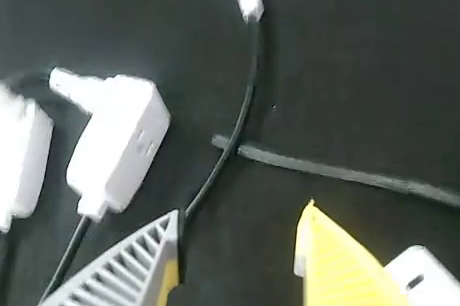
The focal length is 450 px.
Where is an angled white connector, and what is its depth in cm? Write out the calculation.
Location: (118, 138)
Endpoints: (106, 78), (128, 205)
Apparent span = sqrt((128 - 106)^2 + (205 - 78)^2) = 129 px
Physical span ≈ 5.7 cm
Depth = focal length * physical span / apparent span = 450 * 5.7 / 129 = 19.9 cm
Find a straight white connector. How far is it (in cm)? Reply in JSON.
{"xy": [1, 155], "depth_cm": 19.6}
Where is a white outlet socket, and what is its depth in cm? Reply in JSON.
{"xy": [441, 305], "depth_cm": 14.9}
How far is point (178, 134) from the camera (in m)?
0.212
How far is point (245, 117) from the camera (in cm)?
20.6
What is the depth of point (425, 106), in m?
0.192
